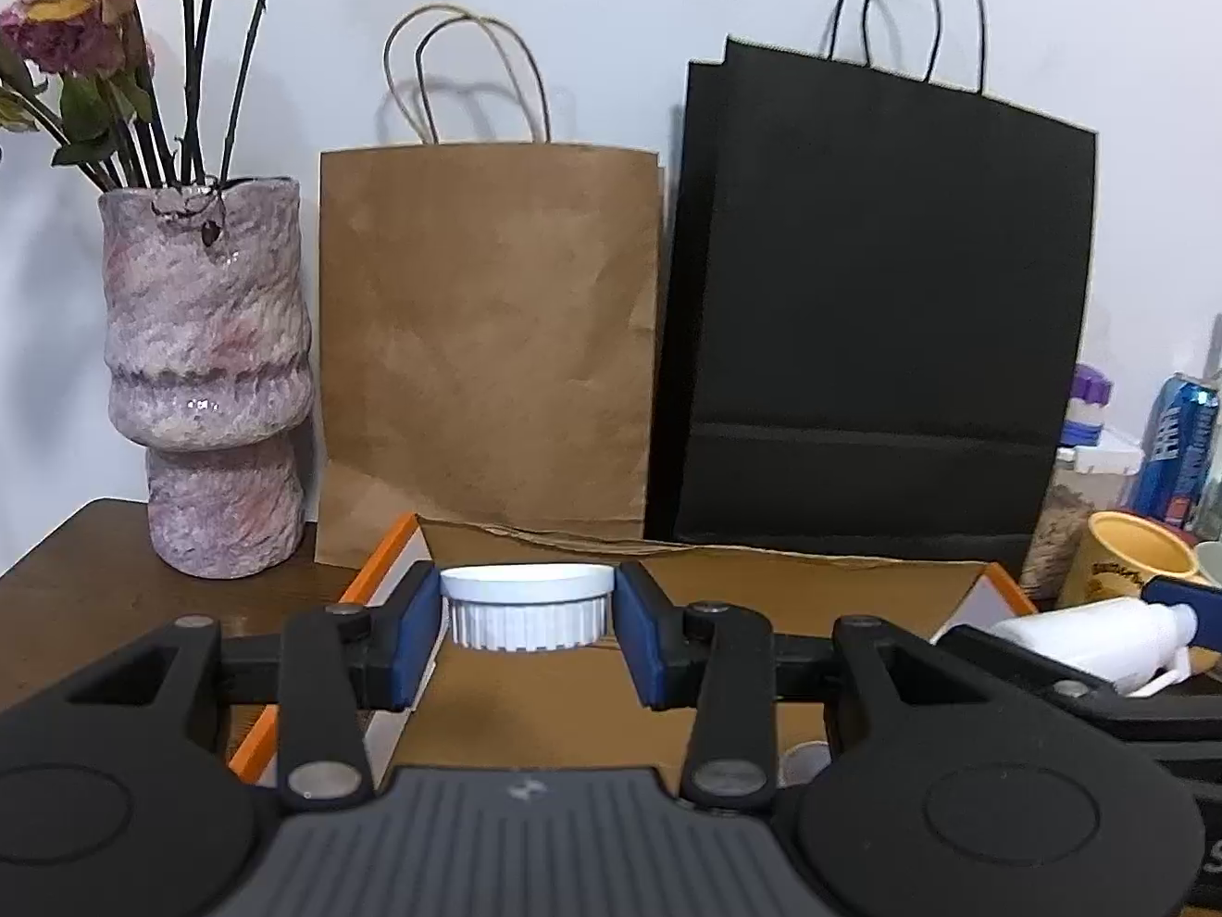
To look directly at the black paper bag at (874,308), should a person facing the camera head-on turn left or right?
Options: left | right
left

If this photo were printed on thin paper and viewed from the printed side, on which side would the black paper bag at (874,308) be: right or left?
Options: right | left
right

